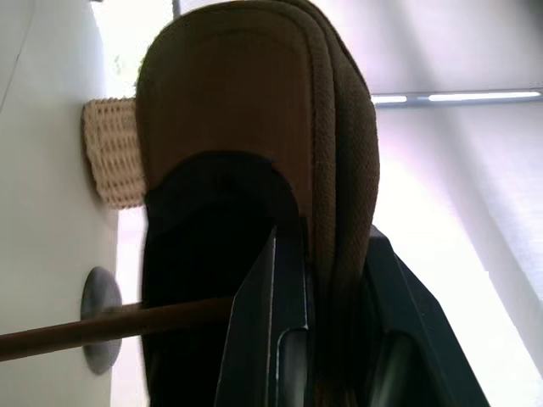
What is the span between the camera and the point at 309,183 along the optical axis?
0.246 ft

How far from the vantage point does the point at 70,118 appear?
0.500 meters

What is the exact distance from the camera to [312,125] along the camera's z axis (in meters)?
0.073

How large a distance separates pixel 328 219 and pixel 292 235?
0.034 feet

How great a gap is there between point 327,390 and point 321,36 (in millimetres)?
81

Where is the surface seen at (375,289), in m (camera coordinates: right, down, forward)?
(0.020, 0.016, 0.061)

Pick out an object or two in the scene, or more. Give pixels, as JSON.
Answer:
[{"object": "rod", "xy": [128, 326]}]

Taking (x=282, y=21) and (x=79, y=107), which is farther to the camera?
(x=79, y=107)

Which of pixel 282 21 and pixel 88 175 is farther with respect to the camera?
pixel 88 175

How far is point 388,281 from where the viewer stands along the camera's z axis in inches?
2.45

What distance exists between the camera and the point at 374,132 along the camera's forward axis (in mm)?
71

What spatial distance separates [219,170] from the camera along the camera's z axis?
12.4cm

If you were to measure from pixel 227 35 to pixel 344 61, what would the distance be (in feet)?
0.169

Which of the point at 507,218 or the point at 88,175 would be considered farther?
the point at 507,218

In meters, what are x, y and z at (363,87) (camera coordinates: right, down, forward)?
(0.022, -0.026, 0.075)

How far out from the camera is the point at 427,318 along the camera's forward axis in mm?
61

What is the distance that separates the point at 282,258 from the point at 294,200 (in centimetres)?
2.2

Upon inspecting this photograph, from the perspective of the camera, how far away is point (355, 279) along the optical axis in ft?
0.219
